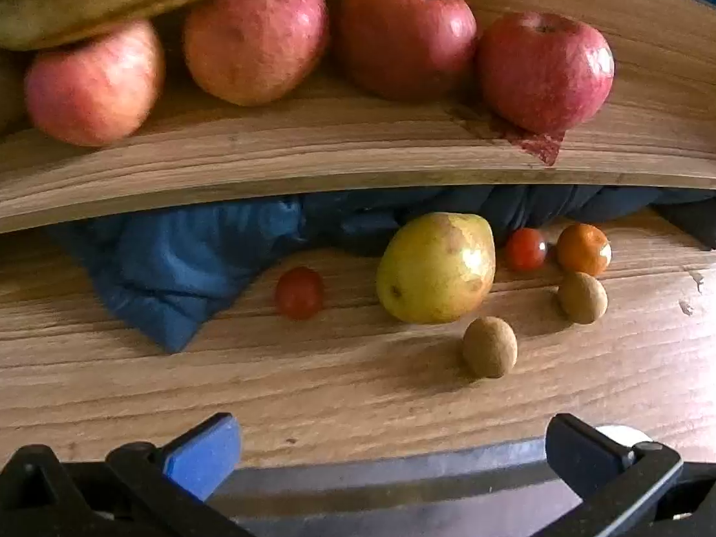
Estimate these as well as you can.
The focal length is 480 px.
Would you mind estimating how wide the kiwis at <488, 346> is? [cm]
2.8
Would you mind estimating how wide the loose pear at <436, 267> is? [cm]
5.5
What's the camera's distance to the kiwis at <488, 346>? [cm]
22.0
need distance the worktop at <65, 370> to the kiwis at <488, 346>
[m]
0.212
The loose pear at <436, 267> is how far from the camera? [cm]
20.4
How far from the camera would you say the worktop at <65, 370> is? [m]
0.199
